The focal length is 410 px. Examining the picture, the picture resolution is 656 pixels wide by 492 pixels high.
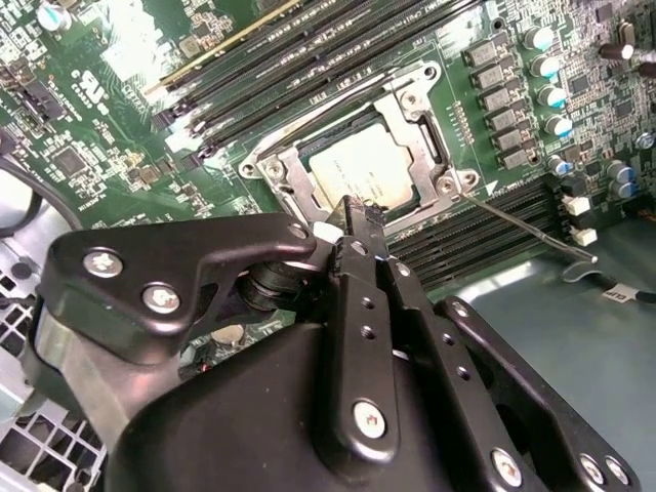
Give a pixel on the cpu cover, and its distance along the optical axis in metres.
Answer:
(416, 108), 0.179 metres

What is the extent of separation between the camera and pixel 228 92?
177mm

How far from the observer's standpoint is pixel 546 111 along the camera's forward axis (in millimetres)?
186

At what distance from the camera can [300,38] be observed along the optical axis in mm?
166

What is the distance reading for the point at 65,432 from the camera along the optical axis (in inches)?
8.79

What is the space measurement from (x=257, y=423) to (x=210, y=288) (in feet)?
0.137

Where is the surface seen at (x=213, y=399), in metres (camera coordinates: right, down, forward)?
(-0.017, 0.024, 0.062)

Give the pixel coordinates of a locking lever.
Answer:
[540,235]

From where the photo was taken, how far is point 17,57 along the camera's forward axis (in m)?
0.170

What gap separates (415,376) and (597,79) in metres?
0.170

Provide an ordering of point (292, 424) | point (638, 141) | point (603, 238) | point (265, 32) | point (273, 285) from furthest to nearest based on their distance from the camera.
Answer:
1. point (603, 238)
2. point (638, 141)
3. point (265, 32)
4. point (273, 285)
5. point (292, 424)

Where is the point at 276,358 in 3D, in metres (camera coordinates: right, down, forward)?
(-0.009, 0.021, 0.076)

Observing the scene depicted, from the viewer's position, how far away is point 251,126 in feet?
0.606

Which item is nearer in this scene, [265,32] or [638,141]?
[265,32]

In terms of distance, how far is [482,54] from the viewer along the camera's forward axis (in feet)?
0.549

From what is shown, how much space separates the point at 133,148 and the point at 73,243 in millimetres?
136

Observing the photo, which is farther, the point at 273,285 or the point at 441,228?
the point at 441,228

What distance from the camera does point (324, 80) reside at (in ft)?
0.572
